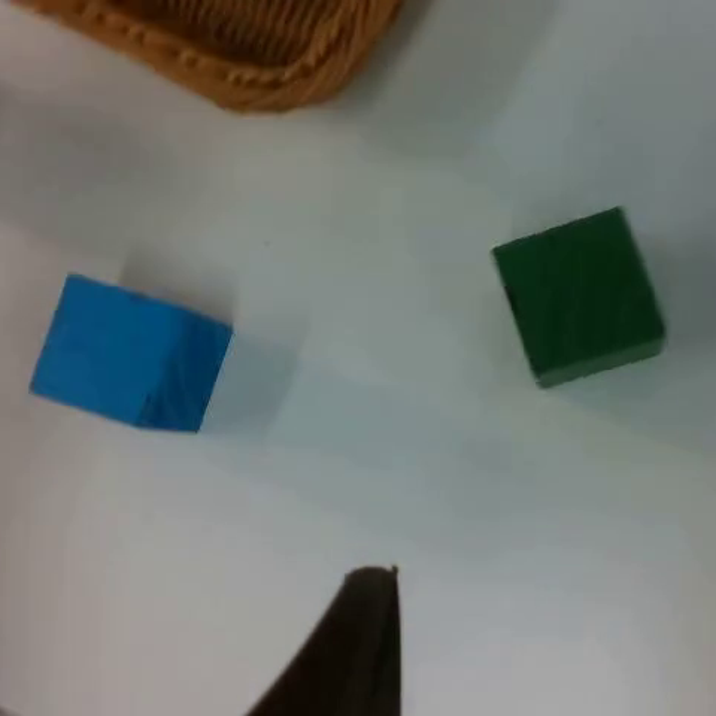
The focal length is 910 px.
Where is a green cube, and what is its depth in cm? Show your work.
Pixel: (578, 296)
Endpoints: (515, 320), (650, 276)
Size in the image = √((650 - 515)² + (320 - 276)²) = 142 px
Real size ≈ 4.8 cm
Depth = focal length · real size / size in the image = 910 · 4.8 / 142 = 30.8 cm
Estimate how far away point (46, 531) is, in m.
0.39
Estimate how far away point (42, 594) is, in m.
0.39
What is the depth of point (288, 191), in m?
0.39
